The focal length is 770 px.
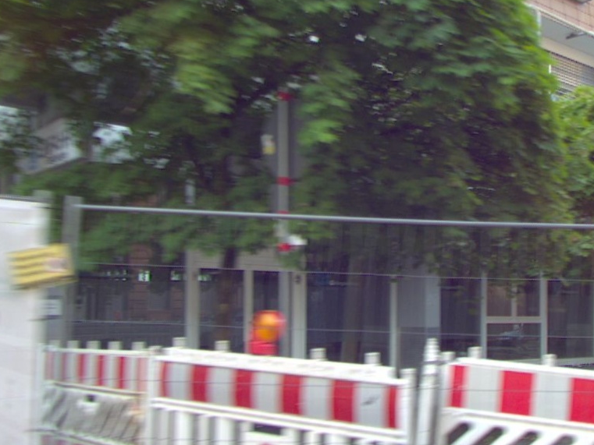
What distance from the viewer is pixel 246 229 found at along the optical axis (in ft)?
20.2

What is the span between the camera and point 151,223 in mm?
6894

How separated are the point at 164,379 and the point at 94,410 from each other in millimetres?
1314

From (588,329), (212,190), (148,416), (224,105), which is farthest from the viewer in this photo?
(588,329)

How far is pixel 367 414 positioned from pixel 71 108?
154 inches

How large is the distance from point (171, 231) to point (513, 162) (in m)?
2.88

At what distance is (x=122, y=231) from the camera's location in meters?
6.59

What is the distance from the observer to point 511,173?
689cm

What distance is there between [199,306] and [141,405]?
6845 mm

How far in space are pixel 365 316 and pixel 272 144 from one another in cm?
949

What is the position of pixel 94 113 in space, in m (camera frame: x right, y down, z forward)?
(-2.07, -1.06, 8.21)

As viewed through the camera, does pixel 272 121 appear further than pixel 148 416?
Yes

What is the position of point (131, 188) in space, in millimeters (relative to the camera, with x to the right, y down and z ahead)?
(-1451, -276, 6993)

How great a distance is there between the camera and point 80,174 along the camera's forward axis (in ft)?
21.9

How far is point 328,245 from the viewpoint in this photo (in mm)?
6561

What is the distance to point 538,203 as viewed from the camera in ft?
21.3

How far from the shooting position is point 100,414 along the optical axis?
645 cm

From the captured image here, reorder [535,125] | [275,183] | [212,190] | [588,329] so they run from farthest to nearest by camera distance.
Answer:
[588,329], [212,190], [535,125], [275,183]

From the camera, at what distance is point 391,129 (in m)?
7.87

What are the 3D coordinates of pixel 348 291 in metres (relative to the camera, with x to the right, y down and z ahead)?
(1.02, 1.30, 14.91)

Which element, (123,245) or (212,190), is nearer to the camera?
(123,245)

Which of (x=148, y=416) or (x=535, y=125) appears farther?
(x=535, y=125)

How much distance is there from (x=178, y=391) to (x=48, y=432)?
2360mm
